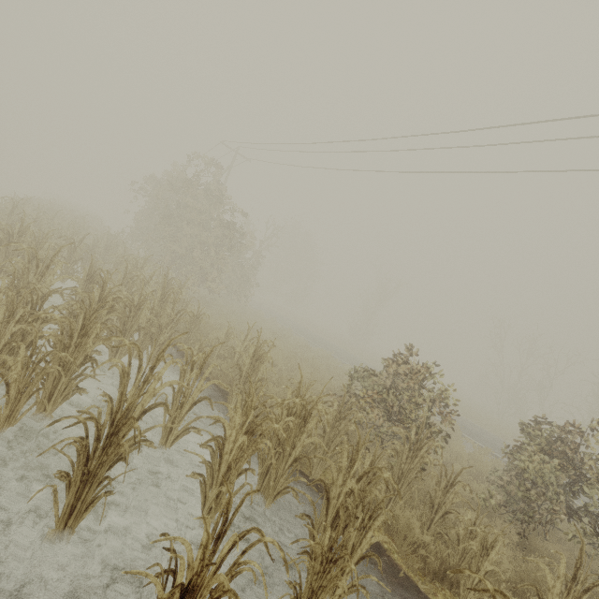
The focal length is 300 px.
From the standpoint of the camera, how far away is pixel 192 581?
1.76 m

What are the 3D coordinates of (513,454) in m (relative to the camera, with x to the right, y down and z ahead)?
(5.15, 3.73, 7.21)

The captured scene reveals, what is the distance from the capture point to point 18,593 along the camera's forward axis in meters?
2.35

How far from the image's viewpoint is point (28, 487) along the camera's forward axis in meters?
3.20

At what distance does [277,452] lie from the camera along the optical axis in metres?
4.46

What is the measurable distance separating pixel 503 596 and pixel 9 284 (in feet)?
25.9

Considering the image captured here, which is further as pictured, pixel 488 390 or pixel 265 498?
pixel 488 390

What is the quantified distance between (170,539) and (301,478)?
2.30 meters

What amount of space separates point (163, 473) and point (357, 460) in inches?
106

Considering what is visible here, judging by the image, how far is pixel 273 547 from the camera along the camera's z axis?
3785 millimetres

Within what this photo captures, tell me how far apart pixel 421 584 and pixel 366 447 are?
2.29 metres

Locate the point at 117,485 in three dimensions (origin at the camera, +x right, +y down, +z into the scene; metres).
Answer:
(-2.25, 2.30, 3.70)

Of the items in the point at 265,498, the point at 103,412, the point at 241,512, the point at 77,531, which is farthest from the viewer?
the point at 103,412

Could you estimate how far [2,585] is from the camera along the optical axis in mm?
2359

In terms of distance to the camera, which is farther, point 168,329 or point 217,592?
point 168,329

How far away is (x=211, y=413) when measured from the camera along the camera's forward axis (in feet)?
20.6

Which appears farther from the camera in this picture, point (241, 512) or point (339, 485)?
point (241, 512)

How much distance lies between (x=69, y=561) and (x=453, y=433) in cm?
1448

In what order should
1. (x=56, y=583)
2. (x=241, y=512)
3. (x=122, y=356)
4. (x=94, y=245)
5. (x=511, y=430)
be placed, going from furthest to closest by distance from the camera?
(x=511, y=430) → (x=94, y=245) → (x=122, y=356) → (x=241, y=512) → (x=56, y=583)

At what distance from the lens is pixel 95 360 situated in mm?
4344

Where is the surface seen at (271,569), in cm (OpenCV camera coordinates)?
(-32, 314, 348)
